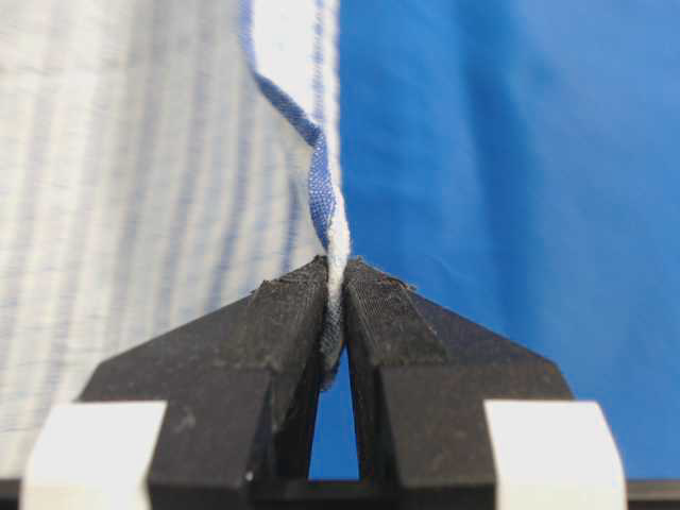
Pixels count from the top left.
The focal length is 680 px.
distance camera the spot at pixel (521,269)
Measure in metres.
0.285 m
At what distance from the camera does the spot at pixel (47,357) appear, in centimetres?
26.6 cm
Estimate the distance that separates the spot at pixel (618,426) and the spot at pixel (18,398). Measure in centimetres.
22.8 cm
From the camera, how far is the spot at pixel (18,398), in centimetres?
25.9 cm
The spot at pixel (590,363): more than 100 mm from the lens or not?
Yep
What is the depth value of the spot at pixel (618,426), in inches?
9.9 in
